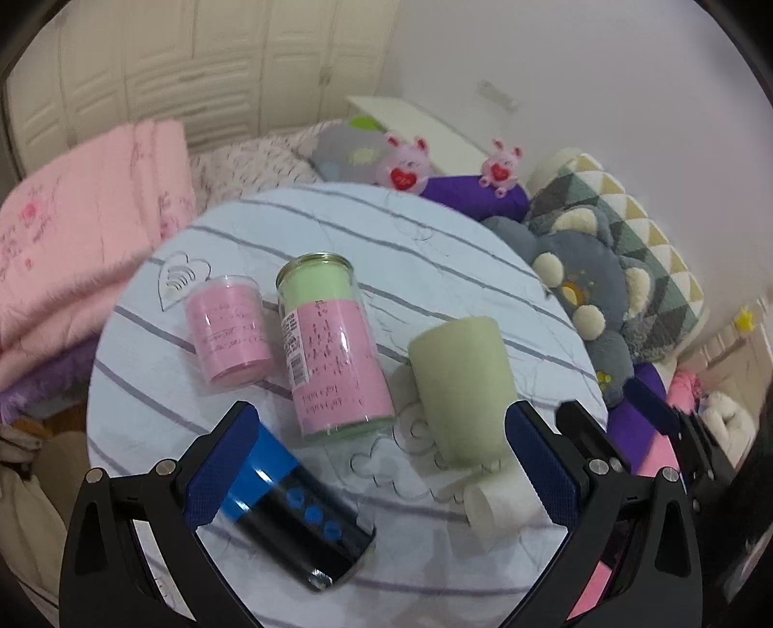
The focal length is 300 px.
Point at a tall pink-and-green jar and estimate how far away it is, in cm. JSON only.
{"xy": [334, 348], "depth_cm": 18.3}
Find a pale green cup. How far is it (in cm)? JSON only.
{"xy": [461, 392], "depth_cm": 19.4}
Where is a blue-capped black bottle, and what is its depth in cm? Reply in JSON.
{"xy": [294, 517], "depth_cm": 12.7}
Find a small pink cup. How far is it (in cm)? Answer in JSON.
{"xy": [229, 333], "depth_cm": 18.2}
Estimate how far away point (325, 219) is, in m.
0.330
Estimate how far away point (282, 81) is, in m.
1.246
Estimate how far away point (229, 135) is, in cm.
135.2
